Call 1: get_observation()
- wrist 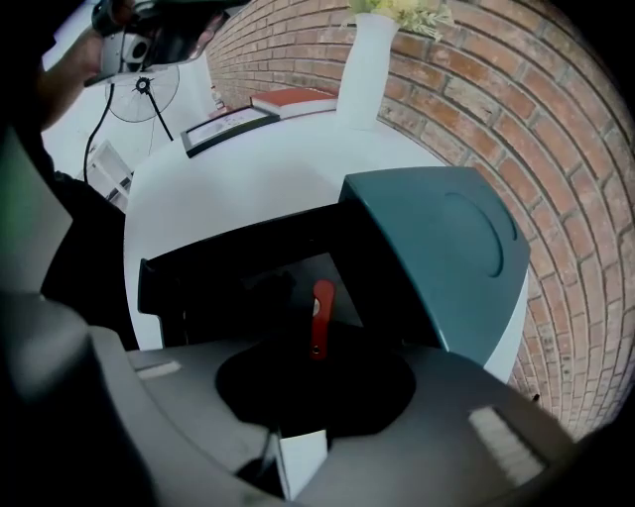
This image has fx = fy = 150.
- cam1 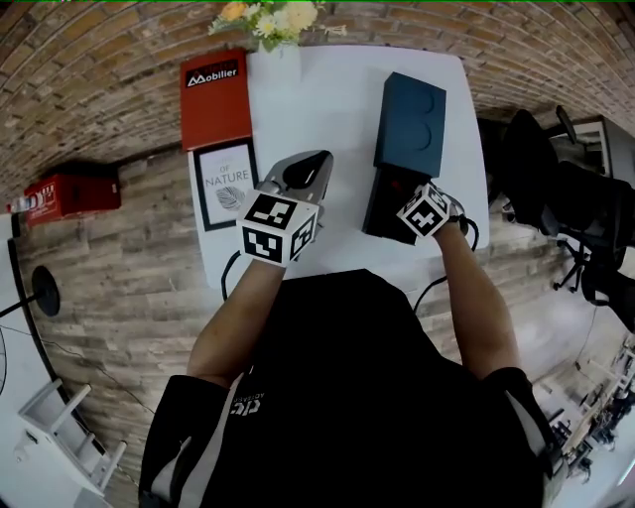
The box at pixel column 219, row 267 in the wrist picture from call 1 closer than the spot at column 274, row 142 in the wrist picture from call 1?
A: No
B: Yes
B
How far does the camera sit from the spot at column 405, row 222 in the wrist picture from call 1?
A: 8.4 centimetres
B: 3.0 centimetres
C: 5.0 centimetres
A
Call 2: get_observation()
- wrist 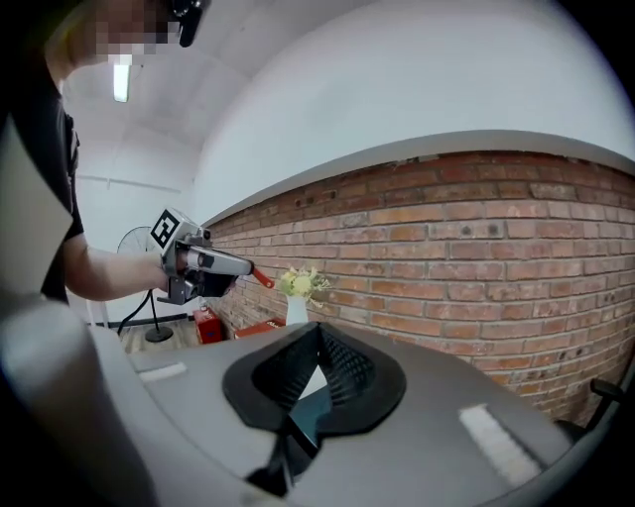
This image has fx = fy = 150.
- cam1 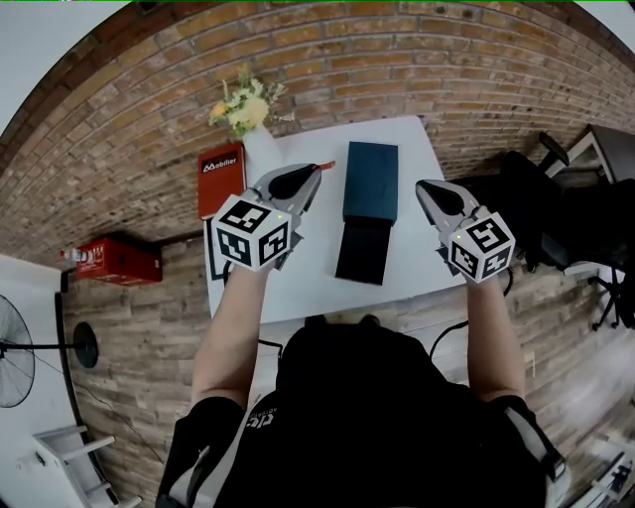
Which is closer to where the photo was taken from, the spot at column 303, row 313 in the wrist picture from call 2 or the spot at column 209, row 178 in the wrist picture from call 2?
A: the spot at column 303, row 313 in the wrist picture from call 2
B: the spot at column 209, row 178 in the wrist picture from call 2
A
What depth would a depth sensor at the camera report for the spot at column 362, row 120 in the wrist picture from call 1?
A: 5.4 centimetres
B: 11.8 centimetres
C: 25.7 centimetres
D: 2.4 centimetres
C
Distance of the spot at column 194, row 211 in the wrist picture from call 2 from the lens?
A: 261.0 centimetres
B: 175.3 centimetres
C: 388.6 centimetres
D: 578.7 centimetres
B
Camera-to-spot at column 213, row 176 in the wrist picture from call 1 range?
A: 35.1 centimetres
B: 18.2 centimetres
B
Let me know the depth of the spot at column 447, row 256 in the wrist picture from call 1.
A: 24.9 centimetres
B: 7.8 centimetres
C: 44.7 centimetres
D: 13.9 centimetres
B
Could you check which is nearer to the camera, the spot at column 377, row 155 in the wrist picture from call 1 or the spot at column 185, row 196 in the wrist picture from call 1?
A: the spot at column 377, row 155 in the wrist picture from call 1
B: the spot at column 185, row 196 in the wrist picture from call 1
B
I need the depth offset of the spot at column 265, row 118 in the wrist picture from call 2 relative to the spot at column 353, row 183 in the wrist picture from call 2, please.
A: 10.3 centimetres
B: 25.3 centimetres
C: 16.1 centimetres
C
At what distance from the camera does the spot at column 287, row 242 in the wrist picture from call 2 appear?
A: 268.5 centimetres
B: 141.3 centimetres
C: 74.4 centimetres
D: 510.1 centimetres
C
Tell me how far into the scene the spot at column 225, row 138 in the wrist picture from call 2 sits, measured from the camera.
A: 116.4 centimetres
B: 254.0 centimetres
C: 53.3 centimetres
A
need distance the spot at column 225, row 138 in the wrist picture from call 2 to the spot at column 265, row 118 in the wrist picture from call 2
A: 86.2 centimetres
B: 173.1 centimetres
A
